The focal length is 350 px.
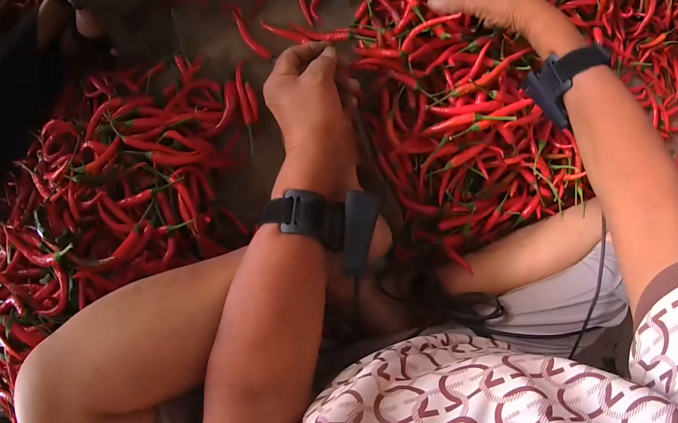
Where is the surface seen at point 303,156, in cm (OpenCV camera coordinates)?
(-3.1, -4.6, 29.0)

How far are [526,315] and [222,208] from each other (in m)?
0.40

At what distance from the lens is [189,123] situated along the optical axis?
1.266 feet

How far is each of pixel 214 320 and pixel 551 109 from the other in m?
0.37

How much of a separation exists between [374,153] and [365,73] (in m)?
0.10

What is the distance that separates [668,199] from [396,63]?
0.985 feet

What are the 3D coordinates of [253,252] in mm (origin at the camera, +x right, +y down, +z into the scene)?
(-69, 31, 269)

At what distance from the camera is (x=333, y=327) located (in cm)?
43.3

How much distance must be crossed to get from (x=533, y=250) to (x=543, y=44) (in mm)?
245

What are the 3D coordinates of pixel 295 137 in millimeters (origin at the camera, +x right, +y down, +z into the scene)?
(-39, -63, 295)

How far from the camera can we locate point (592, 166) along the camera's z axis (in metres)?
0.23

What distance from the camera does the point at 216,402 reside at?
0.700 ft

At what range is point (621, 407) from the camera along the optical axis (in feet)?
0.41

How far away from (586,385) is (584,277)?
0.767ft

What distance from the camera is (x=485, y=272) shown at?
0.40m

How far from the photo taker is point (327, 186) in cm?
30.5

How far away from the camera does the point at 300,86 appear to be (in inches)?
11.52

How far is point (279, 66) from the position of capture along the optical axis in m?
0.31
